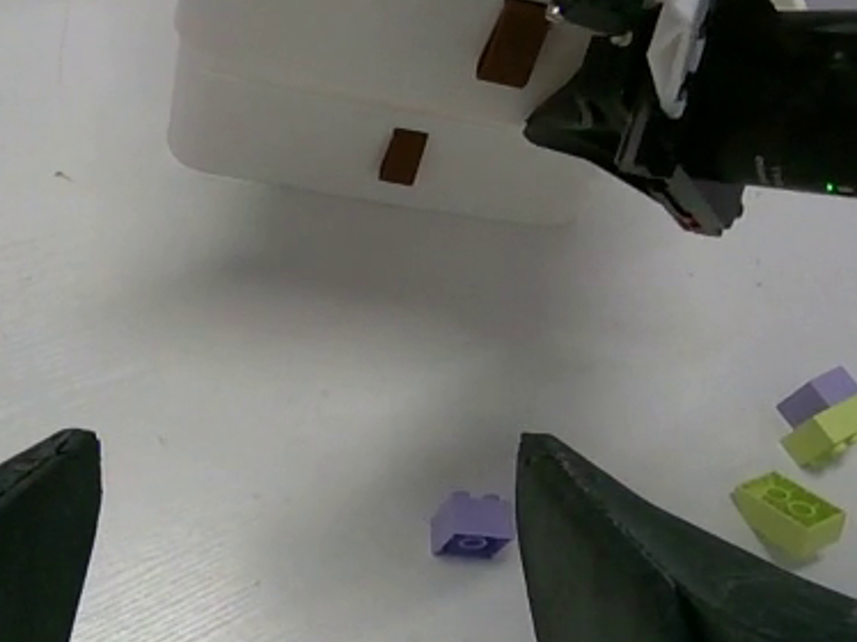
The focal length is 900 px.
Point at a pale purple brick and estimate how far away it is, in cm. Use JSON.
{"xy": [835, 386], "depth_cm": 53.1}
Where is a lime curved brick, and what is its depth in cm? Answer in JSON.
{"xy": [789, 514], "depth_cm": 48.3}
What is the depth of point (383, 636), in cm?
42.0
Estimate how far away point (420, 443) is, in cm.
48.1
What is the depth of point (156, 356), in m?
0.472
